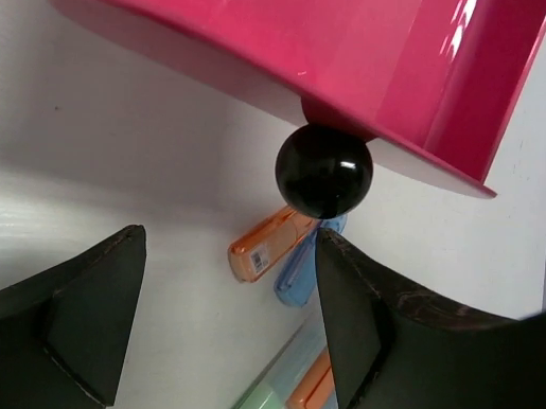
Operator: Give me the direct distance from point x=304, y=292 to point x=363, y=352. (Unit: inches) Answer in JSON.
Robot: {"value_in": 8.0}
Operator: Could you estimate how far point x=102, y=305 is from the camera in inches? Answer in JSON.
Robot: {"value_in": 4.2}
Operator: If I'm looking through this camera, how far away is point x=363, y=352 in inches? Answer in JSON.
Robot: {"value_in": 3.5}
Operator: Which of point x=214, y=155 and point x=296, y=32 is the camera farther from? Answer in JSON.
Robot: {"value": "point x=214, y=155"}
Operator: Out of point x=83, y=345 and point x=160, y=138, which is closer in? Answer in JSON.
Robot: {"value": "point x=83, y=345"}
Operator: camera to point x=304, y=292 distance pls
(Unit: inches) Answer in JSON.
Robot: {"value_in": 11.5}
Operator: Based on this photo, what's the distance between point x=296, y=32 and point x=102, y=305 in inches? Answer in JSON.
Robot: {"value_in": 4.5}
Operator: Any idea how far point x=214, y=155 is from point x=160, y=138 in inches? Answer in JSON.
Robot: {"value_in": 1.4}
